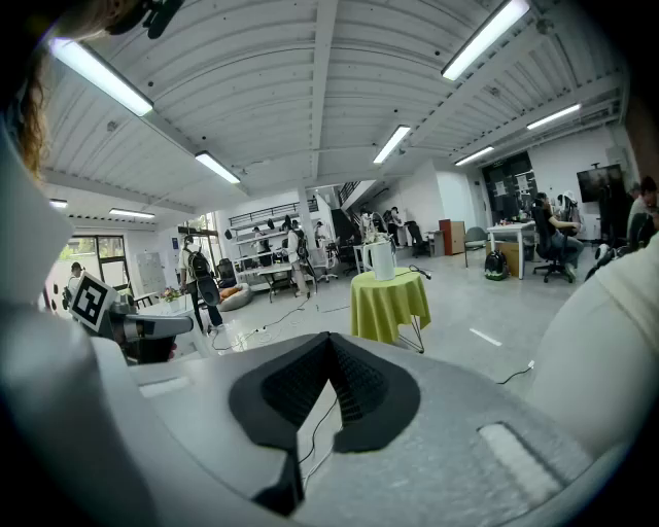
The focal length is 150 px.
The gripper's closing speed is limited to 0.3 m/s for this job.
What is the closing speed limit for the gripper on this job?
0.3 m/s

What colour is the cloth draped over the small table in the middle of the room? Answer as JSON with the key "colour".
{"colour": "yellow-green"}

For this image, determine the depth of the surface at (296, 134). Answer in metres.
Around 2.1 m.

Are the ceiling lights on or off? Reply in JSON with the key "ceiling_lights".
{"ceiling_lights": "on"}

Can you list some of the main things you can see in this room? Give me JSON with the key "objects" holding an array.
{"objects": ["gripper", "table", "tablecloth", "pitcher or kettle", "people", "backpack", "office chair", "ceiling lights", "shelves", "wall-mounted screen"]}

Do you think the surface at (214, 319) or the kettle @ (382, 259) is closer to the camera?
The kettle @ (382, 259).

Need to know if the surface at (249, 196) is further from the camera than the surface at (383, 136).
Yes.

